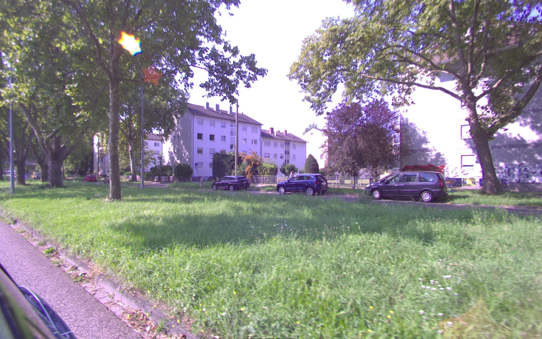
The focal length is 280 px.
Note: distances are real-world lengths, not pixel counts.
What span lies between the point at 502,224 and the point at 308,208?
4.11 meters

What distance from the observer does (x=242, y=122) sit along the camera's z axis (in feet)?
202

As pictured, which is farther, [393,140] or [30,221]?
[393,140]

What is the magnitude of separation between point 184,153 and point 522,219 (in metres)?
53.2

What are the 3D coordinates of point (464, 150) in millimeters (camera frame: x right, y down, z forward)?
(18364, -1627, 26152)

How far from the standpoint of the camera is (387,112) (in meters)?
27.7

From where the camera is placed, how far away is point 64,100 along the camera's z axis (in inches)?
633

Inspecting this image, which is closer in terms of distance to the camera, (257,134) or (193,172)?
(193,172)

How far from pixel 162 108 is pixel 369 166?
101 feet

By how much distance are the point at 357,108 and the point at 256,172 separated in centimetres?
1554

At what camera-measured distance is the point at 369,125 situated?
2736 centimetres

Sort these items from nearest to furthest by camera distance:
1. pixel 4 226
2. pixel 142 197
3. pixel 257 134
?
1. pixel 4 226
2. pixel 142 197
3. pixel 257 134

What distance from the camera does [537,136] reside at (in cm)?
2269

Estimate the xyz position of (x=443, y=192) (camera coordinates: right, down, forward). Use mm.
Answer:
(9740, 1269, 15501)

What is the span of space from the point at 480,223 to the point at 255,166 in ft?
106

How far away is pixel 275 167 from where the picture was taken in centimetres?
3996

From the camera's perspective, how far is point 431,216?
248 inches

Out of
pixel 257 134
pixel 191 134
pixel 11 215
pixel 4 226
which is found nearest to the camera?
pixel 4 226

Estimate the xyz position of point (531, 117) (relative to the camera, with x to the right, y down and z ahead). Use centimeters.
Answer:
(2159, -405, 2299)

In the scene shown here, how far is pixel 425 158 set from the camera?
93.2 feet

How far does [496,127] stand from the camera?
16.3m

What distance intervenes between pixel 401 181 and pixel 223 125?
4601 centimetres

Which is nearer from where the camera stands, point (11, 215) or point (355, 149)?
point (11, 215)
